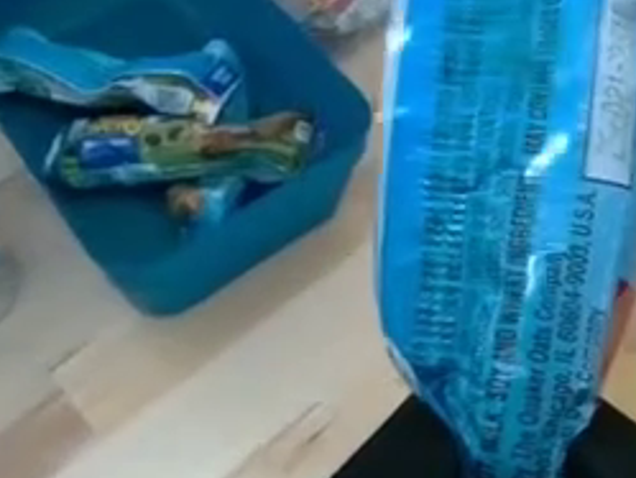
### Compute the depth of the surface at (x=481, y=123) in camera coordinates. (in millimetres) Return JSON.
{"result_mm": 87}

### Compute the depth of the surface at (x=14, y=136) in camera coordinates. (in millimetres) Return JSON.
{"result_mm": 400}

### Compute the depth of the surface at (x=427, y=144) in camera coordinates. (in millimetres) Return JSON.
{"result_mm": 88}

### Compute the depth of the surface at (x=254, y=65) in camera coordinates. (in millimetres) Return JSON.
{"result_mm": 414}

